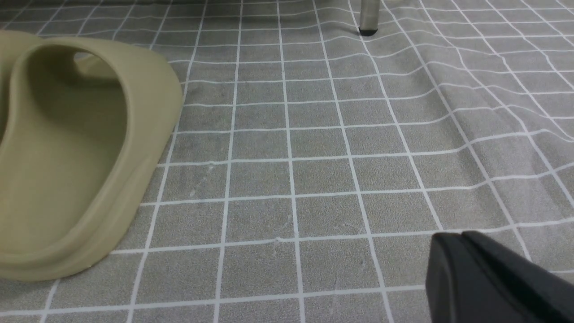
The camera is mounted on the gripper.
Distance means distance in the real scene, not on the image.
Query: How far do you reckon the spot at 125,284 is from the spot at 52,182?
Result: 9.6 cm
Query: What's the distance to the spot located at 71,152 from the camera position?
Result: 31.1 cm
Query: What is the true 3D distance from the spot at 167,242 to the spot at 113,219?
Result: 3.7 cm
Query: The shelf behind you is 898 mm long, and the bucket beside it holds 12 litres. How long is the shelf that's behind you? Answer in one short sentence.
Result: The shelf behind me is 898 mm long.
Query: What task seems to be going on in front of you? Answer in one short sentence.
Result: It isn't clear, but I may be about to handle the checked cloth or the olive object on it.
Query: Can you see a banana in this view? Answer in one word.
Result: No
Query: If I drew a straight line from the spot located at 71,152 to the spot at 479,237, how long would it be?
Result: 29.6 cm
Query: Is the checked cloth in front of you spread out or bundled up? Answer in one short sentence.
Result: The checked cloth is spread out, with some ripples in it.
